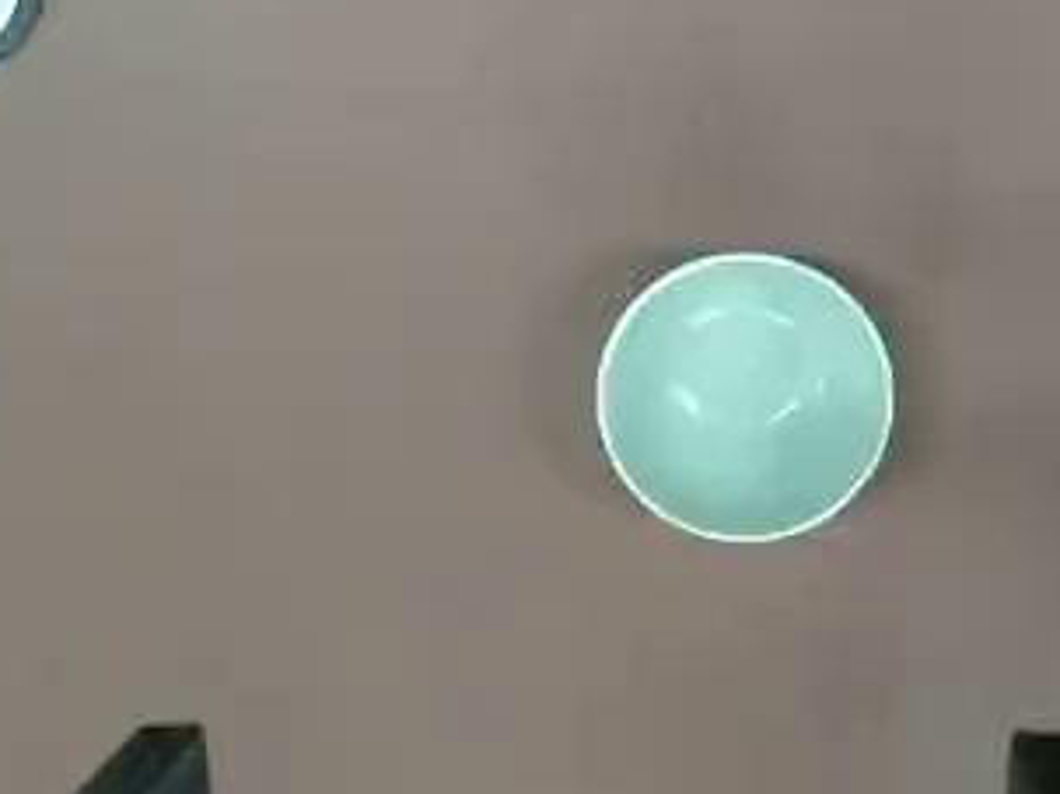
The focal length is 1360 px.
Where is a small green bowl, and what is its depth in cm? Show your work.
Location: (746, 372)
Opposite edges: (596, 397), (893, 397)
Size in the image = 893 − 596 = 297 px
Actual size ≈ 12.7 cm
Distance from the camera = focal length × actual size ÷ size in the image = 1360 × 12.7 ÷ 297 = 58.2 cm
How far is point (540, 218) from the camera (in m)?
0.60
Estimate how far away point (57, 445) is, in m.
0.62
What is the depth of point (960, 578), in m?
0.62
